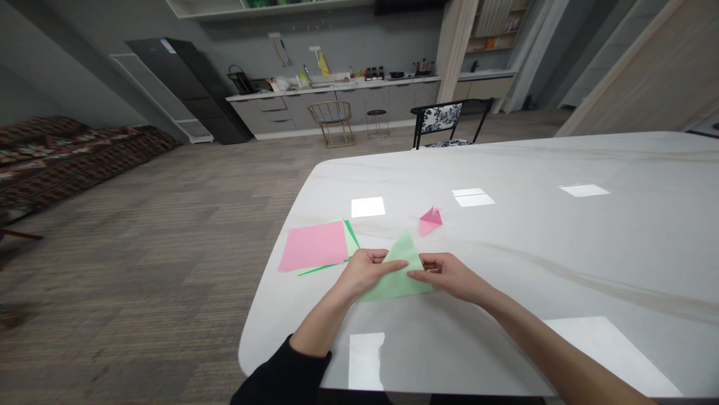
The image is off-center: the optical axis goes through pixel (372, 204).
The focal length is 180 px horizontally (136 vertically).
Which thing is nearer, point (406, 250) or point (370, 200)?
point (406, 250)

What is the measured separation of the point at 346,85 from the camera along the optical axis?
270.9cm

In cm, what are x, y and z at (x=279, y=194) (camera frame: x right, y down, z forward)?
(-91.3, -12.9, 174.4)

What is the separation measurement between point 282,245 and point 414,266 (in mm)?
330

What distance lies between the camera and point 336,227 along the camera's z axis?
18.78 inches

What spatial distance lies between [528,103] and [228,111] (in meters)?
5.28

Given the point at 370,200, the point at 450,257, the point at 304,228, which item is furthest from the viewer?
the point at 370,200

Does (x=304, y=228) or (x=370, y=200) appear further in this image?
(x=370, y=200)

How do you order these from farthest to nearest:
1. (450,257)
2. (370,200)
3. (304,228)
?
(370,200) > (304,228) > (450,257)

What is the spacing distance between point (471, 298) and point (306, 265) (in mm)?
323

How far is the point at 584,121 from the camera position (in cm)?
185.9

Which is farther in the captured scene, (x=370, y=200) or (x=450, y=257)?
(x=370, y=200)

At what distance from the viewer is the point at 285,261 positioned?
410 millimetres

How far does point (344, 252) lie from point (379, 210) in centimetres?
18.7

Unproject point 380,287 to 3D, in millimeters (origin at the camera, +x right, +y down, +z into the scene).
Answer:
(14, 189, 306)

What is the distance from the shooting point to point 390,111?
2.94m

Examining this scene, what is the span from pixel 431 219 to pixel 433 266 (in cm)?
16.5

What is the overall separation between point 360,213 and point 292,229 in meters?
0.20

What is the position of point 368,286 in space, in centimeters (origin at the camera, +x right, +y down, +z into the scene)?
(-0.7, 16.2, 26.8)

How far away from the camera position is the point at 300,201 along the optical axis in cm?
56.8

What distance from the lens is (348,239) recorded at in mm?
441

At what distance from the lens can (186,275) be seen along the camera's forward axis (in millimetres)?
1198

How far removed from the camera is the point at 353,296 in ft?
0.86
